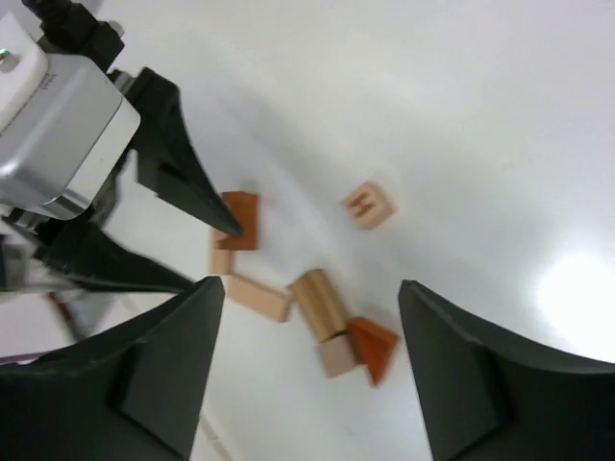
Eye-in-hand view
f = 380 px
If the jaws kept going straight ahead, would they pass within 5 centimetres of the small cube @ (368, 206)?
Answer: No
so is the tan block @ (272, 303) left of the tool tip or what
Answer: Yes
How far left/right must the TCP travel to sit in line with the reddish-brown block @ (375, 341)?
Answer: Right: 5.3 centimetres
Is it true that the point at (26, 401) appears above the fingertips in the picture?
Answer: No
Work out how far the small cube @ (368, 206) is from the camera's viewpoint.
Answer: 31.4 centimetres
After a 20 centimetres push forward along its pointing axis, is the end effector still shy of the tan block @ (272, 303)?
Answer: No
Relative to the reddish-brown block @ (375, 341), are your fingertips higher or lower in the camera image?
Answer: Higher
